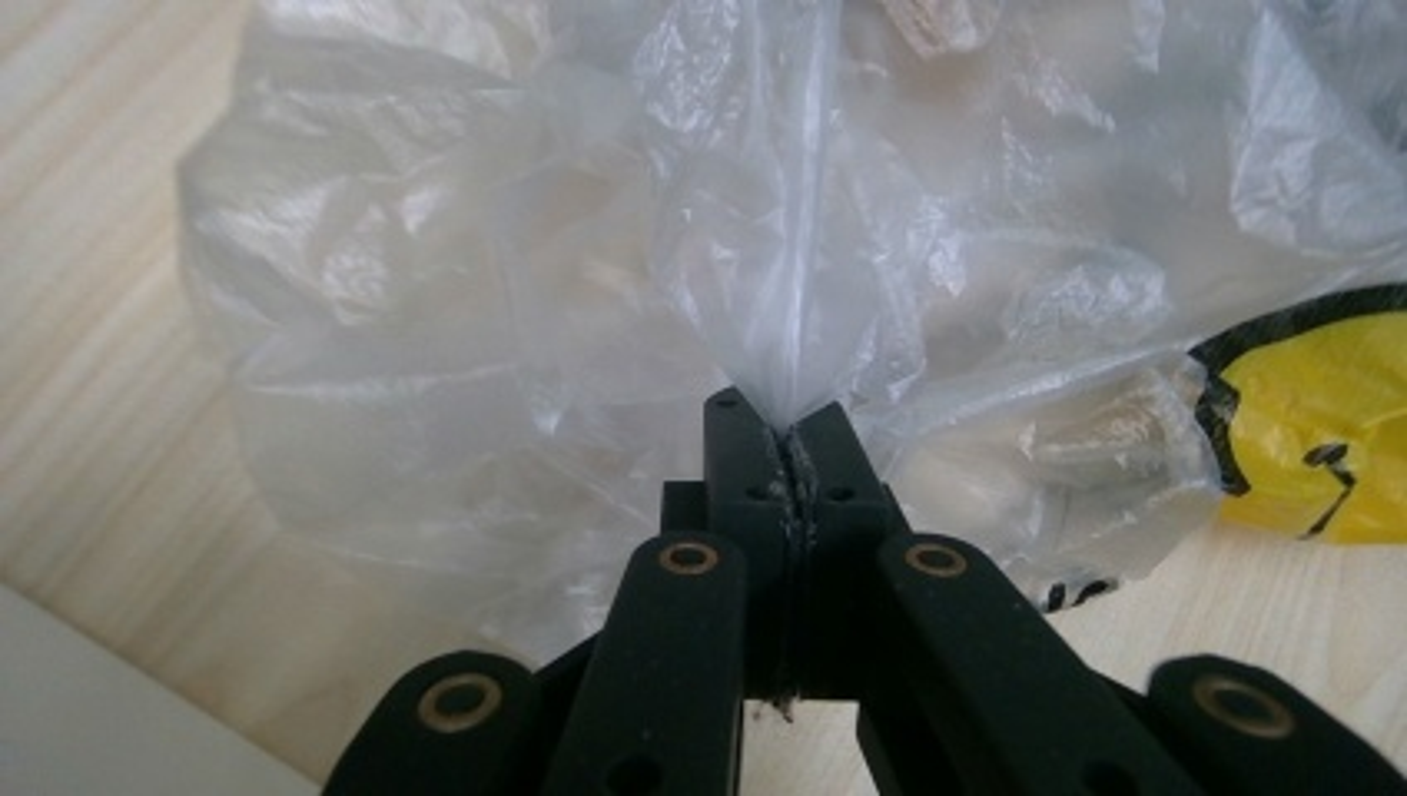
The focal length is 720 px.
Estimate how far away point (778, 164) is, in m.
0.120
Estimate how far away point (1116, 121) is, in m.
0.139
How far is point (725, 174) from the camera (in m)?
0.121
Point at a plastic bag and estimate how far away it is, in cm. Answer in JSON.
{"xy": [559, 210], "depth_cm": 12.8}
